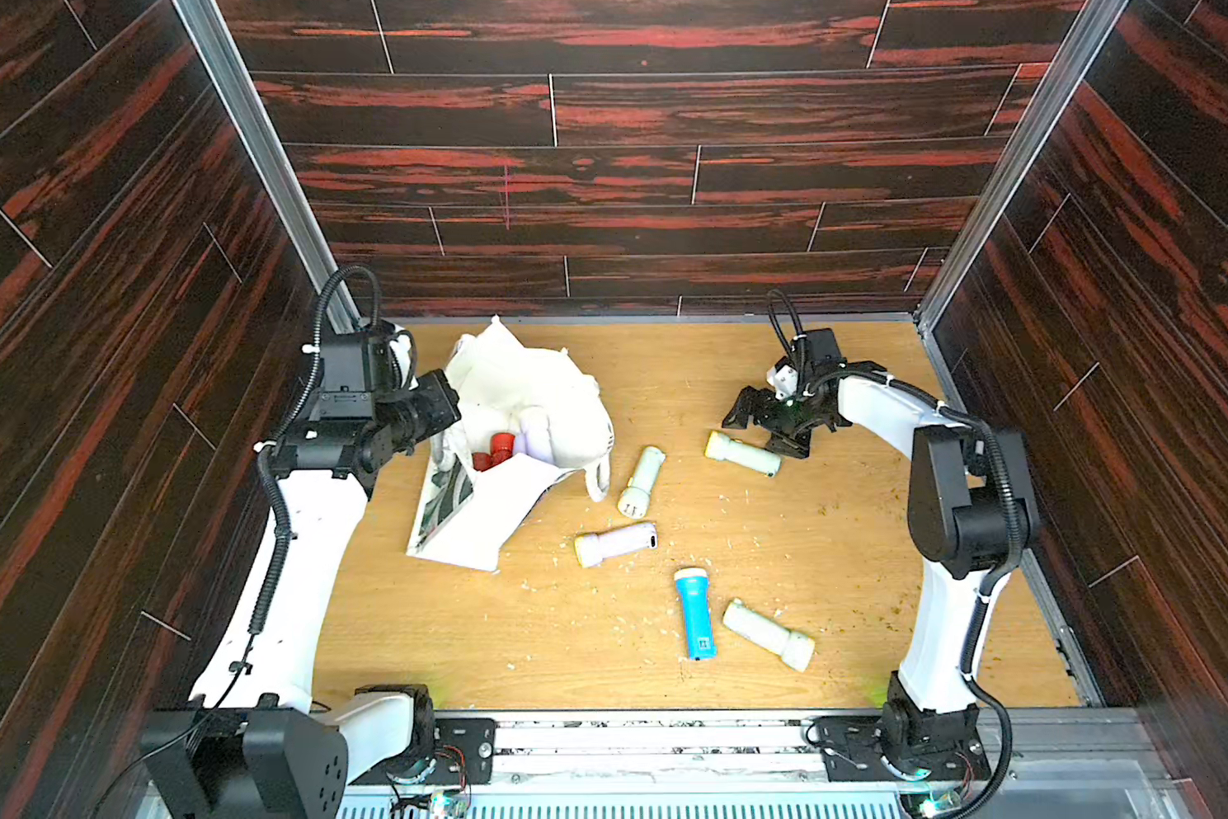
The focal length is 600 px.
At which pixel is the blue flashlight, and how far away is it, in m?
(693, 593), 0.848 m
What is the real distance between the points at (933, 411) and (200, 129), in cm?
98.3
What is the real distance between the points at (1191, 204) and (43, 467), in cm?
124.6
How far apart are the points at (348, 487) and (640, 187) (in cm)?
70.5
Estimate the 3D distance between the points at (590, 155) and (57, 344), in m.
0.704
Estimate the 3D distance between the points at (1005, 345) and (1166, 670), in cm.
49.4
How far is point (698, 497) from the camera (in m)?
0.974
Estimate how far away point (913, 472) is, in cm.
57.9
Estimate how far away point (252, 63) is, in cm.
86.4
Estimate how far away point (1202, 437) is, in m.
0.674
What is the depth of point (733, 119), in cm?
91.1
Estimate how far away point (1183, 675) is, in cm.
70.8
